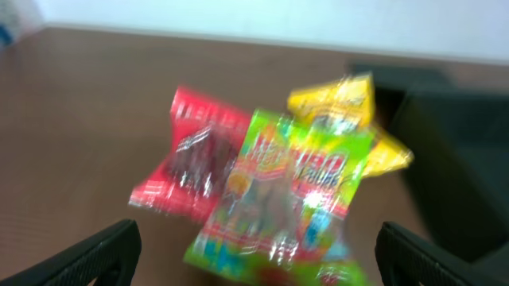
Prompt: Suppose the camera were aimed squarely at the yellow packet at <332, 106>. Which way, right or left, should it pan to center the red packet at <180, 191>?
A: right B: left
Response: B: left

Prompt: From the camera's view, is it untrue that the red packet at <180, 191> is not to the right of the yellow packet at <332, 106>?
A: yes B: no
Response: B: no

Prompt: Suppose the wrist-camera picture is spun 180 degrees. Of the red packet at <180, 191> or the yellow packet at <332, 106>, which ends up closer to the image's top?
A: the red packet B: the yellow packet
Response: A: the red packet

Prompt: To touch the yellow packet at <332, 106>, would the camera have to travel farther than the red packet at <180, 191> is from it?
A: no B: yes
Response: B: yes

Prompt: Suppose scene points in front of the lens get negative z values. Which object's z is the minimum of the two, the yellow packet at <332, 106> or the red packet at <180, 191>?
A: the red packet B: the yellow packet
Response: B: the yellow packet

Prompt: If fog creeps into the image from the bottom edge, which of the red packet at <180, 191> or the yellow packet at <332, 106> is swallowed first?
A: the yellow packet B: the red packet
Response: B: the red packet

